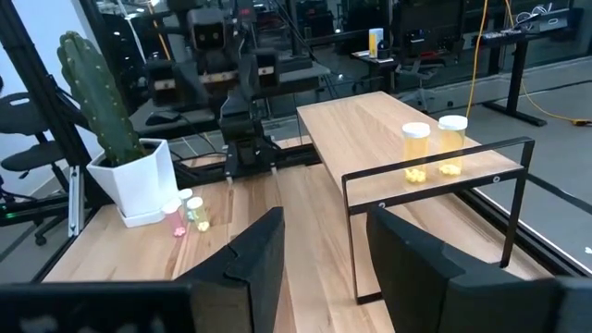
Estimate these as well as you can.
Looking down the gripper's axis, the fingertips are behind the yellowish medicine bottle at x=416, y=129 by 19.8cm.
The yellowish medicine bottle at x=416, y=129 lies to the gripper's right.
